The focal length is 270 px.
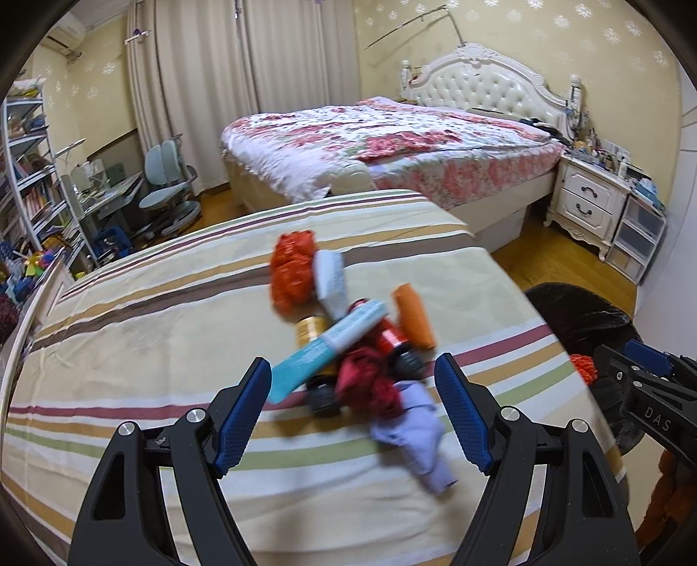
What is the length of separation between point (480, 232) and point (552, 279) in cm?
50.2

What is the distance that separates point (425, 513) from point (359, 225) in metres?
0.304

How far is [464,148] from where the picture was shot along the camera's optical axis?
748 mm

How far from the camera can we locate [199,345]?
204mm

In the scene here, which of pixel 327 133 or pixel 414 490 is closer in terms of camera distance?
pixel 414 490

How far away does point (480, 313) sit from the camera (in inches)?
8.19

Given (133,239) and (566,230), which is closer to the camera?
(566,230)

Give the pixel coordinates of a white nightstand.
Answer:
[588,205]

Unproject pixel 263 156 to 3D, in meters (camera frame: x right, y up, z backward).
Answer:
(-0.318, 0.491, -0.837)

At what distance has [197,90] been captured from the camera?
163.8 centimetres

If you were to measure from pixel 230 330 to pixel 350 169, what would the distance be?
41.8 centimetres

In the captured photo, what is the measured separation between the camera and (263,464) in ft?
0.429

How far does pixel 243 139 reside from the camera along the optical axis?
112.5cm

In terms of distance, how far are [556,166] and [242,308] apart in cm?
191.3

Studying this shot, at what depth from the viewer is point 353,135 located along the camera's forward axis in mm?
743

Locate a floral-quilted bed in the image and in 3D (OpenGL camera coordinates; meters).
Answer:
[392, 144], at (0.113, 0.413, -0.657)

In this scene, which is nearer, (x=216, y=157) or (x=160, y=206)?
(x=160, y=206)

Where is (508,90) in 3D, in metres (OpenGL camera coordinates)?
(1.251, 1.617, -1.395)

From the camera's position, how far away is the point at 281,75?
199.3cm
